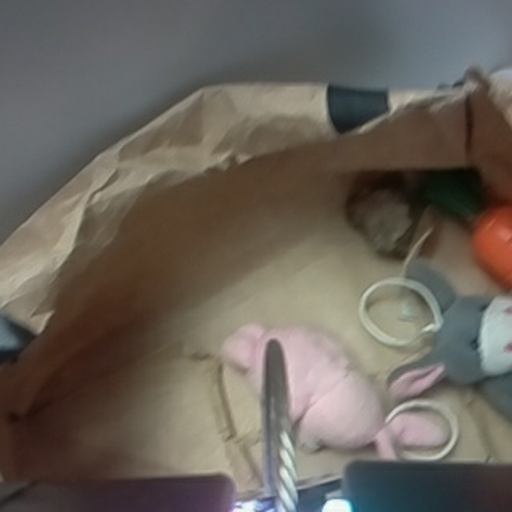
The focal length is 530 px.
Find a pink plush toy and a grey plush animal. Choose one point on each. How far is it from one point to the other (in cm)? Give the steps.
Pink plush toy: at (335, 404), depth ≈ 21.7 cm
Grey plush animal: at (499, 351), depth ≈ 20.8 cm
Gap in the image plane ≈ 6.8 cm
Depth gap = 21.7 - 20.8 = 0.9 cm
Distance = sqrt(gap in the image plane^2 + depth gap^2) = sqrt(6.8^2 + 0.9^2) = 6.9 cm
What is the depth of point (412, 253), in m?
0.24
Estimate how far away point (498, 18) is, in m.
0.25
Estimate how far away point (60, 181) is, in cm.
20.4
